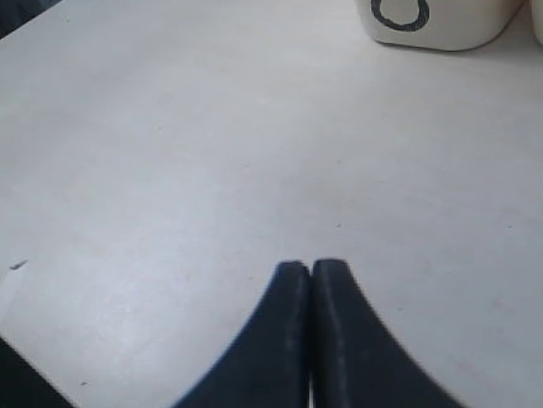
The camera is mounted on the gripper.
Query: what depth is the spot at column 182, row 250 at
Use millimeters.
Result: Close to 522mm.
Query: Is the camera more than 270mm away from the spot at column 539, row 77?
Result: Yes.
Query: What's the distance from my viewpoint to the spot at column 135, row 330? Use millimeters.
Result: It's roughly 480mm from the lens.
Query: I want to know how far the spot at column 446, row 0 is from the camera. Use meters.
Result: Estimated at 0.547m.
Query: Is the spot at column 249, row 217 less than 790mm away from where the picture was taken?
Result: Yes.
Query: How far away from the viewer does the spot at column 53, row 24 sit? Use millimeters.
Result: It's 947mm away.
